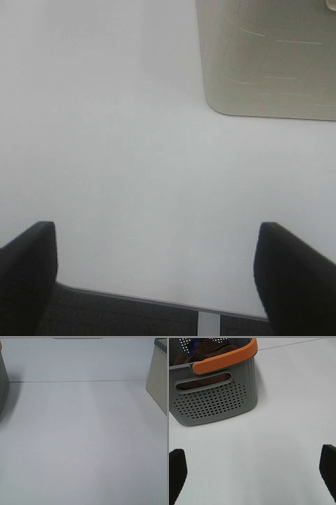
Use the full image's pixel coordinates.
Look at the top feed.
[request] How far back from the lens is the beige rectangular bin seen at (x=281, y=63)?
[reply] Approximately 37.5 cm.
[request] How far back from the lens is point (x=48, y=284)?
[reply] Approximately 11.1 cm.
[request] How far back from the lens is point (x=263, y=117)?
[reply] Approximately 47.4 cm.
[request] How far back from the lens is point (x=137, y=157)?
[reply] Approximately 42.4 cm.
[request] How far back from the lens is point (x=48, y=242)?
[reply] Approximately 10.8 cm.
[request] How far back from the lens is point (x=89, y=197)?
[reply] Approximately 39.0 cm.
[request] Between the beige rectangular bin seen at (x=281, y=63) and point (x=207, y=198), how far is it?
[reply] Approximately 16.7 cm.
